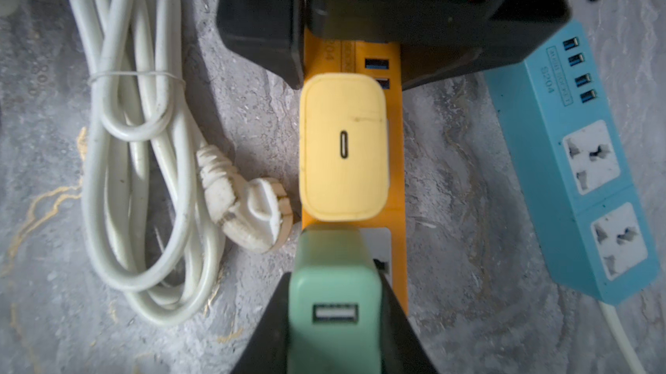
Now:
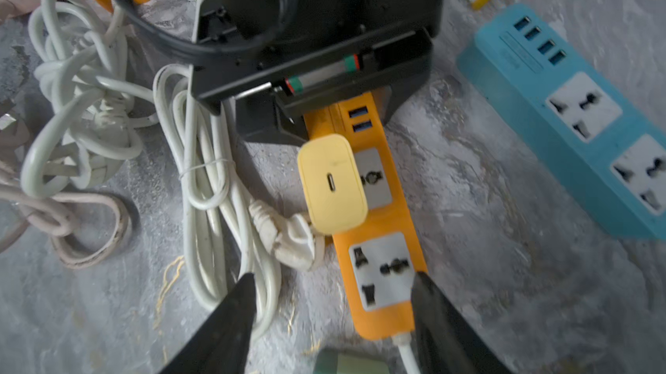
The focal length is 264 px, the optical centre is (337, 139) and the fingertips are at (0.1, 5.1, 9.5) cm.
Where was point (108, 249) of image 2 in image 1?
out of view
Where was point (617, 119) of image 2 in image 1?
[613, 180]
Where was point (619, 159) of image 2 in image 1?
[600, 220]
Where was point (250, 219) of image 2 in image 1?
[196, 171]
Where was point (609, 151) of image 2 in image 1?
[596, 209]
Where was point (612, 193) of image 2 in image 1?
[583, 248]
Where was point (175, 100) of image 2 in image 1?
out of view
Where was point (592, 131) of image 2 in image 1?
[589, 185]
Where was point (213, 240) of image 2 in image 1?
[134, 184]
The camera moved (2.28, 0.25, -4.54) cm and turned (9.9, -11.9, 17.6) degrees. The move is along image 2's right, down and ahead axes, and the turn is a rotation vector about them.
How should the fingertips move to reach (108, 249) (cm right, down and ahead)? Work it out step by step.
Match in image 1: out of view, so can't triangulate
Estimated depth ≈ 17.9 cm
Right of the camera ≈ -15.5 cm
Down from the camera ≈ 7.0 cm
Offset = (right, down, depth) - fingertips = (-15.5, 7.0, 17.9) - (0.1, 5.1, 9.5) = (-15.6, 1.9, 8.4) cm
If I closed now, would that point be between the fingertips? no
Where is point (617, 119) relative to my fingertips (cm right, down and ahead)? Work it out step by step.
Match in image 1: (613, 180)
Lens distortion: small
Corrected for the turn = (613, 180) rotated by (-9.9, 11.9, -17.6) degrees = (776, 122)
Disparity in x = 776 - 617 = 159 px
Pixels from centre = 776 - 337 = 439 px
Depth = (focal length × move right - pixels from centre × move ahead) / disparity = (264 × 2.28 - 439 × (-4.54)) / 159 = (601.92 - (-1993.06)) / 159 = 2594.98 / 159 = 16.3 cm
Right of the camera = (x - centre x) × depth / focal length = (617 - 337) × 16.3 / 264 = 17.3 cm
Down from the camera = (y - centre y) × depth / focal length = (119 - 139) × 16.3 / 264 = -1.2 cm
Offset = (right, down, depth) - fingertips = (17.3, -1.2, 16.3) - (0.1, 5.1, 9.5) = (17.2, -6.3, 6.8) cm
If I closed now, would that point be between the fingertips? no
